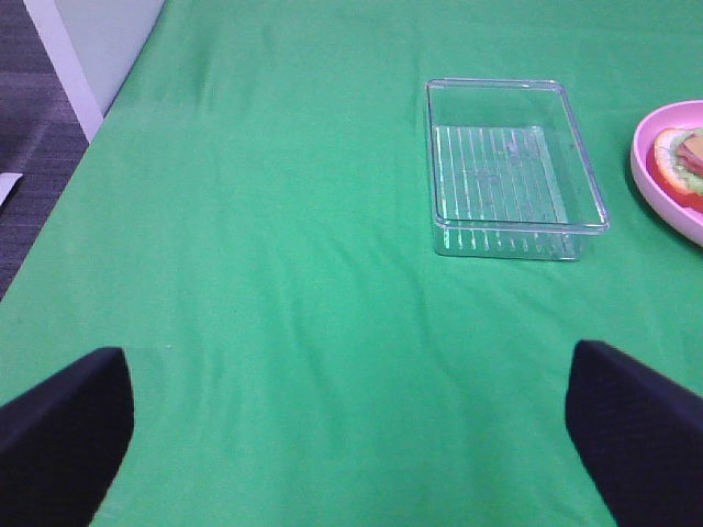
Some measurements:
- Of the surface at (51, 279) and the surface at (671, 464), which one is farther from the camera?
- the surface at (51, 279)
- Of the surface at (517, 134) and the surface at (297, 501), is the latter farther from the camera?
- no
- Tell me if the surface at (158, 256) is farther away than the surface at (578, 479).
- yes
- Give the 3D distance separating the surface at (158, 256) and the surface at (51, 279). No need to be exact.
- 8 cm
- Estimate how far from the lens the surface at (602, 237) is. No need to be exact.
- 47 cm
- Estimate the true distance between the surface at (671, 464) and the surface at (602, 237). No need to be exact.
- 42 cm
